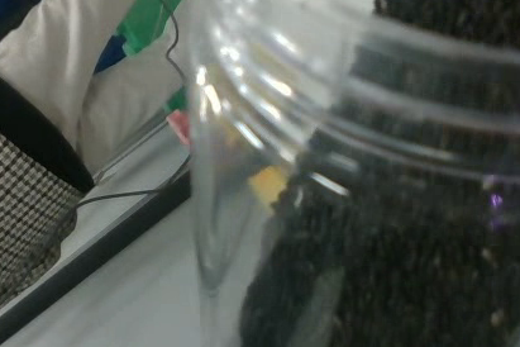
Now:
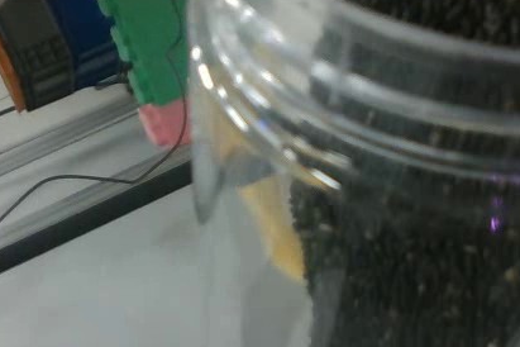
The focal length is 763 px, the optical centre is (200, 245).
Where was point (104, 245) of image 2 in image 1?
[161, 257]
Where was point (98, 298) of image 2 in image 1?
[164, 310]
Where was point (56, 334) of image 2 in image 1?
out of view
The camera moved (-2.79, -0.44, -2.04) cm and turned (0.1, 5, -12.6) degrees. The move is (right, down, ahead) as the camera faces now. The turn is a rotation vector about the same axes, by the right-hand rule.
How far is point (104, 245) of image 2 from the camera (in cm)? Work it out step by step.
Same point in image 1: (161, 257)
Lens distortion: small
Without the rotation = (161, 257) rotated by (-0.1, -5, 12.6) degrees = (92, 242)
Parallax in x = 92 - 104 = -12 px
Pixels from centre = 92 - 200 = -108 px
Depth = (focal length × move right - pixels from centre × move ahead) / parallax = (763 × (-2.79) - (-108) × (-2.04)) / (-12) = (-2128.77 - 220.32) / (-12) = -2349.09 / (-12) = 195.8 cm
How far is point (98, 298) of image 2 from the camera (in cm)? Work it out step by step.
Same point in image 1: (164, 310)
Lens distortion: small
Without the rotation = (164, 310) rotated by (-0.1, -5, 12.6) degrees = (84, 295)
Parallax in x = 84 - 98 = -14 px
Pixels from centre = 84 - 200 = -116 px
Depth = (focal length × move right - pixels from centre × move ahead) / parallax = (763 × (-2.79) - (-116) × (-2.04)) / (-14) = (-2128.77 - 236.64) / (-14) = -2365.41 / (-14) = 169.0 cm
